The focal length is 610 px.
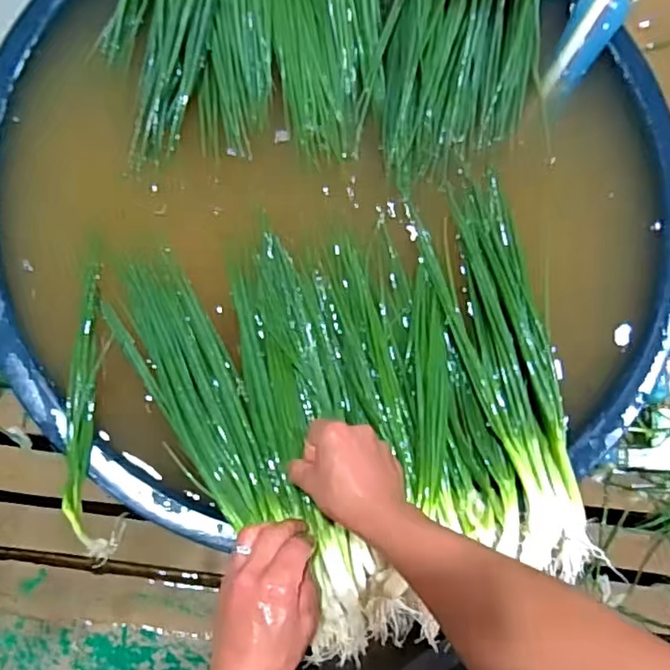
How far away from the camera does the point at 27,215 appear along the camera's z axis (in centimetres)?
64.7

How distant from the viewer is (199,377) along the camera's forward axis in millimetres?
608

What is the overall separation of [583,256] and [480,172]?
14.5 cm

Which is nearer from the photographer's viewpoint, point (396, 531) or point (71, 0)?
point (396, 531)

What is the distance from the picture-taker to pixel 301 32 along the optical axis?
2.371 ft

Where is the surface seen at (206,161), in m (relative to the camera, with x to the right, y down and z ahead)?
(-0.141, -0.181, 0.686)

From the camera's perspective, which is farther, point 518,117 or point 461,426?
point 518,117

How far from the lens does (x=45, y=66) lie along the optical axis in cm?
69.5

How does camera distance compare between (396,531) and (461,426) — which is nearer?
(396,531)

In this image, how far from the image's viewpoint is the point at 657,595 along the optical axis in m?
1.28

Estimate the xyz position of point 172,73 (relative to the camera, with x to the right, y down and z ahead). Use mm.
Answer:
(-178, -273, 693)

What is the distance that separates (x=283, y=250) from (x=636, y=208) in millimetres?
390

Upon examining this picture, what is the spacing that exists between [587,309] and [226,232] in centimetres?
39.5

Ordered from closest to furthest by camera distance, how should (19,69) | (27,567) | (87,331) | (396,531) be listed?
(396,531) → (87,331) → (19,69) → (27,567)

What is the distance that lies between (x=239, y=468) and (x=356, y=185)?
13.16 inches

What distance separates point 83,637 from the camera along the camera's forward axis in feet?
3.74

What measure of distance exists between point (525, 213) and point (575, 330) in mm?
144

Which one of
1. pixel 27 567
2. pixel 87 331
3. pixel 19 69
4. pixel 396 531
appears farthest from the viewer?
pixel 27 567

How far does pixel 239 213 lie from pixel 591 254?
385mm

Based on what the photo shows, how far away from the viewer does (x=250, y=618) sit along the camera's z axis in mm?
443

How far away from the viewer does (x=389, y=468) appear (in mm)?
505

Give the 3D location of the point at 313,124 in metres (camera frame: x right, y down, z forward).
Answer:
(-0.027, -0.222, 0.706)

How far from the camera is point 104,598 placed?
1.20 meters
